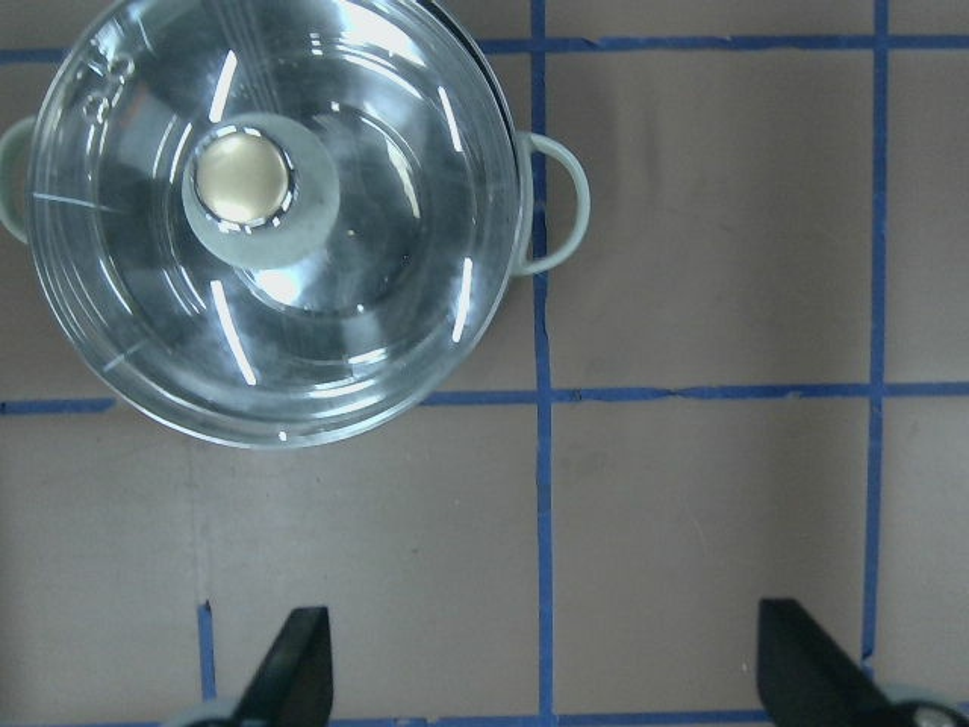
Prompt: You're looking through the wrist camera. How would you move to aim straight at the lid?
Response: left by 10.0 cm and up by 10.2 cm

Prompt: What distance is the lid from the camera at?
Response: 29.6 cm

